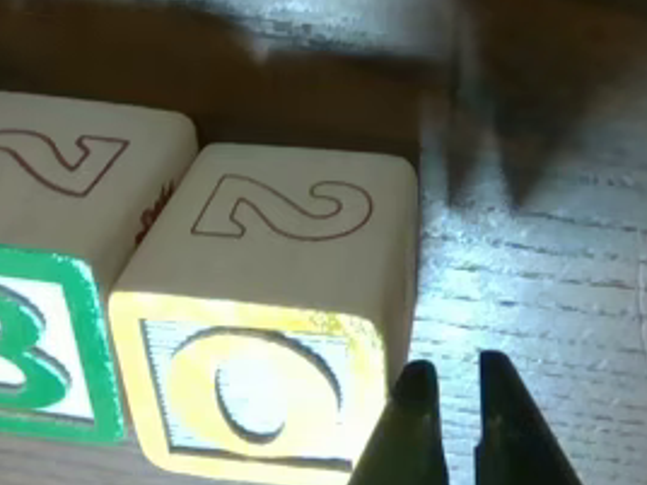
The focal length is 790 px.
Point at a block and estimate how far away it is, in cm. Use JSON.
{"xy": [261, 302], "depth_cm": 8.0}
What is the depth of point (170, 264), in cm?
8.4
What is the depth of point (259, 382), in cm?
8.5
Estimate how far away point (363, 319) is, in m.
0.08
